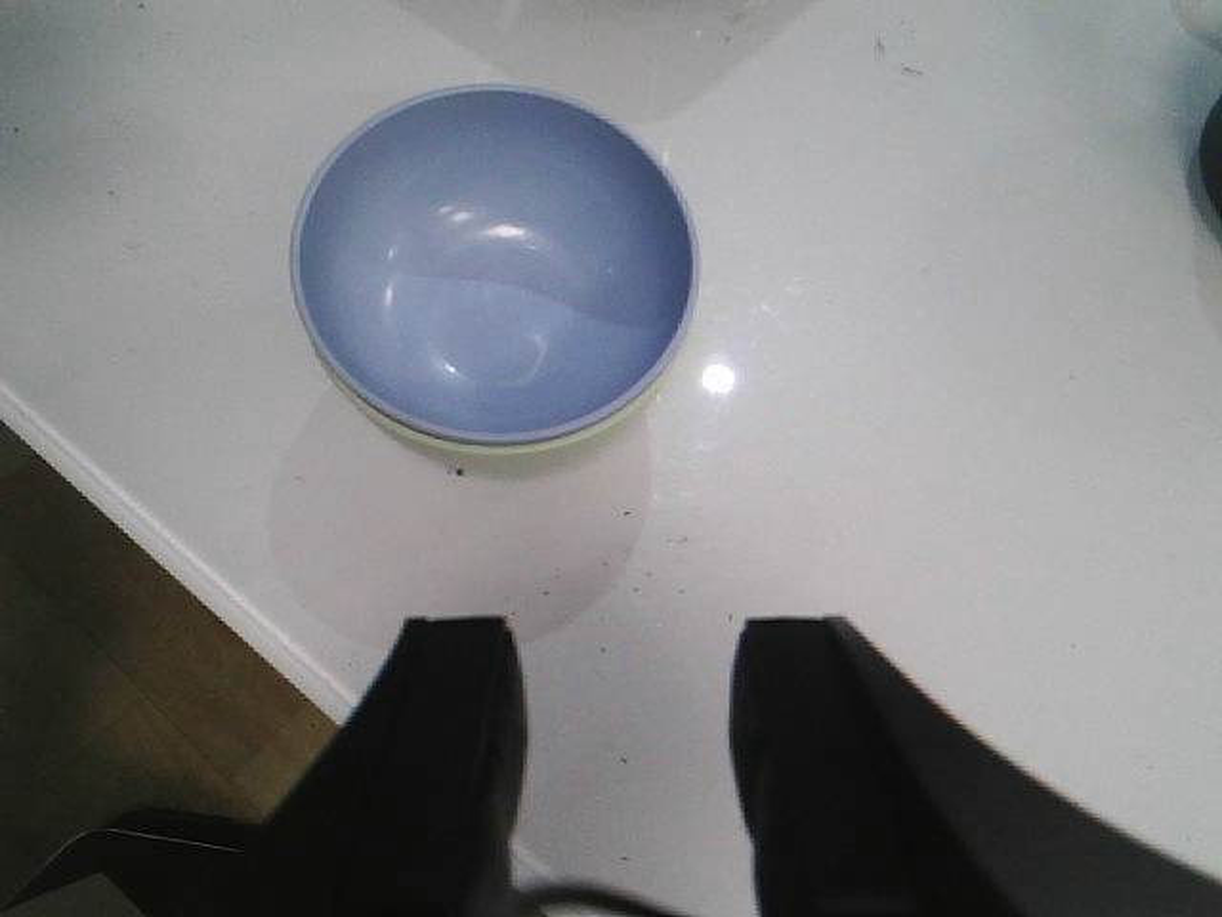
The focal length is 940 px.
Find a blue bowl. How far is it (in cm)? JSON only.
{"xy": [493, 249], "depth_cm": 37.1}
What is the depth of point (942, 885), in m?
0.075
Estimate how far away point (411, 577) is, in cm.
33.7
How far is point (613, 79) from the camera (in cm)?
46.2
